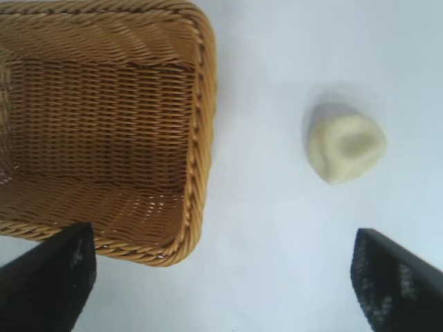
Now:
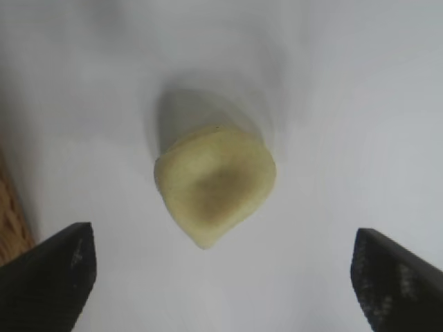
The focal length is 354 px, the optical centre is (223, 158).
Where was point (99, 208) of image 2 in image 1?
[255, 157]
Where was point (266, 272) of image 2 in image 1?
[357, 226]
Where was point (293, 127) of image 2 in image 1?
[399, 127]
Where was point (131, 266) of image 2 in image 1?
[262, 202]
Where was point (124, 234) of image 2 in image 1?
[266, 178]
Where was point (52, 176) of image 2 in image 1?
[232, 129]
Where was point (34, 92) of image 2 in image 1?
[241, 77]
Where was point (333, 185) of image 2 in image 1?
[419, 170]
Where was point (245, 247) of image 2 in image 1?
[347, 204]
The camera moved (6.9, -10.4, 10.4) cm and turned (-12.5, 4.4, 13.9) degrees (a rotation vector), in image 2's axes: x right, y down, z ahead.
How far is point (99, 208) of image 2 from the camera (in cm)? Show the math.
Match in image 1: (255, 157)
Lens distortion: small
Without the rotation = (255, 157) rotated by (12.5, -4.4, -13.9) degrees = (218, 75)
Shift in y = 75 − 208 = -133 px
Pixels from centre = 75 − 158 = -83 px
Depth = (focal length × move down − pixels from centre × move ahead) ÷ shift = (354 × (-10.4) − (-83) × 10.4) ÷ (-133) = (-3681.6 − (-863.2)) ÷ (-133) = -2818.4 ÷ (-133) = 21.2 cm
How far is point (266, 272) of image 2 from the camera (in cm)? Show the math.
Match in image 1: (357, 226)
Lens distortion: small
Without the rotation = (357, 226) rotated by (12.5, -4.4, -13.9) degrees = (329, 118)
Shift in y = 118 − 272 = -154 px
Pixels from centre = 118 − 158 = -40 px
Depth = (focal length × move down − pixels from centre × move ahead) ÷ shift = (354 × (-10.4) − (-40) × 10.4) ÷ (-154) = (-3681.6 − (-416)) ÷ (-154) = -3265.6 ÷ (-154) = 21.2 cm
